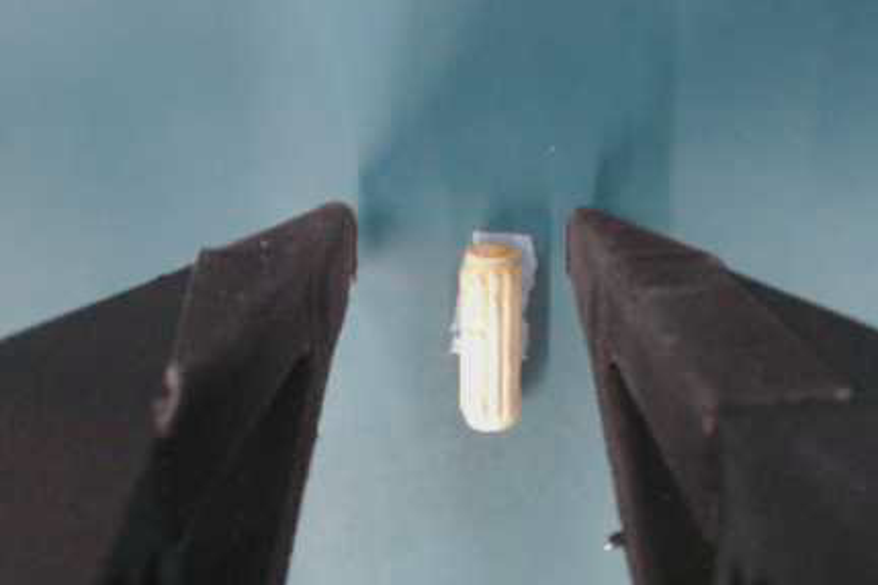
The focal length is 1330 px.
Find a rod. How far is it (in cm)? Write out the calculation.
Pixel: (490, 336)
Edge pixels: (490, 244), (490, 430)
Span in the image = 430 - 244 = 186 px
Actual span ≈ 2.6 cm
Depth = focal length × actual span / span in the image = 1330 × 2.6 / 186 = 18.6 cm
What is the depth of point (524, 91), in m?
0.175
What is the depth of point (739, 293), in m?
0.115
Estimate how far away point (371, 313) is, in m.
0.186
